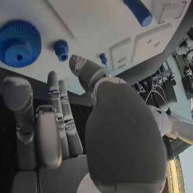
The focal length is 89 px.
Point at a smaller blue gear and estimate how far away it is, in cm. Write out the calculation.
Location: (61, 47)
Edges: (61, 40), (61, 61)
Apparent size = 61 - 40 = 21 px
Real size ≈ 2.7 cm
Depth = focal length · real size / apparent size = 89 · 2.7 / 21 = 11.4 cm
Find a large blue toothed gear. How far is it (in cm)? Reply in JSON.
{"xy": [18, 43], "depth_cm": 7.2}
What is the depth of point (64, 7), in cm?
7.7
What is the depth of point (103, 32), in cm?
13.4
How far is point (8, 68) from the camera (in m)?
0.11
